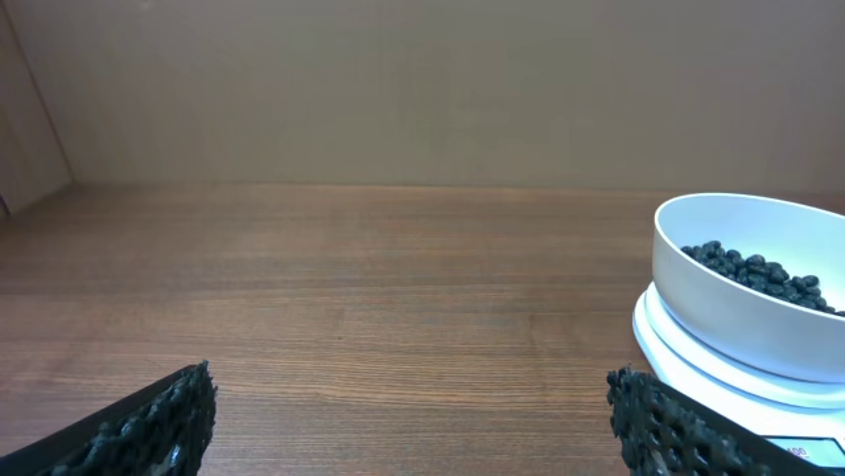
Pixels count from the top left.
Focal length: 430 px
Question: Tool frame: the scale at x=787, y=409's up/down offset from the tool axis?
A: 14 centimeters down
B: 14 centimeters up
Answer: A

Question: what sideways move puts the gripper in line with the white bowl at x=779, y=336?
A: 20 centimeters to the left
B: 20 centimeters to the right
Answer: B

Question: Determine the left-right offset of the scale from the fingertips.
A: 22 centimeters to the right
B: 22 centimeters to the left
Answer: A

Question: Tool tip moves 7.3 centimeters along its heading. Still short of the white bowl afterwards?
A: Yes
B: No
Answer: A

Question: Distance from the jaw tips to the scale along the approach axis?
A: 6 centimeters
B: 12 centimeters
C: 23 centimeters
D: 3 centimeters
Answer: B

